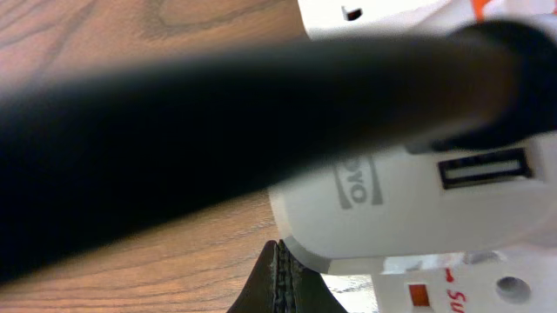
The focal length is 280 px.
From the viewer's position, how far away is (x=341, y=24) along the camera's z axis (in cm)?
8.5

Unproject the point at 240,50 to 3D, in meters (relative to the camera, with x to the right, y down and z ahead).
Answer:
(-0.016, -0.048, 0.130)

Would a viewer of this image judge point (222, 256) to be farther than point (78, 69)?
No

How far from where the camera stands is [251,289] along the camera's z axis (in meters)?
0.065

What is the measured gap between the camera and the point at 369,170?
0.057m

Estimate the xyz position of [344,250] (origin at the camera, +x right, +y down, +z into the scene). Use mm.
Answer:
(15, 20, 60)

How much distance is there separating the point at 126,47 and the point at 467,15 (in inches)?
6.25

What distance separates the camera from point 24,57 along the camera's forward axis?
7.49 inches

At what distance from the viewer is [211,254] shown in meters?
0.142

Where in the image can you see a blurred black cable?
[218,113]

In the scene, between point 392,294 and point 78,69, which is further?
point 78,69

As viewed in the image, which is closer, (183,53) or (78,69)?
(183,53)

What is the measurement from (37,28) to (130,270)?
0.552ft

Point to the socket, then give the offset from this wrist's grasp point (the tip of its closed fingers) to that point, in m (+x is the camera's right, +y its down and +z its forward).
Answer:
(470,291), offset (0.056, 0.004, -0.015)

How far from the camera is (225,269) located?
14.0 cm

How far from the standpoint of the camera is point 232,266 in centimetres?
13.8

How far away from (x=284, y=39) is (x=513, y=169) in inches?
3.85

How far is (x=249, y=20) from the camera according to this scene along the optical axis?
0.128 metres

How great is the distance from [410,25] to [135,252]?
6.80 inches

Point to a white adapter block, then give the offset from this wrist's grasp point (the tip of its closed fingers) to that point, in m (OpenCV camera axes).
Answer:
(419,196), offset (0.028, -0.027, -0.041)
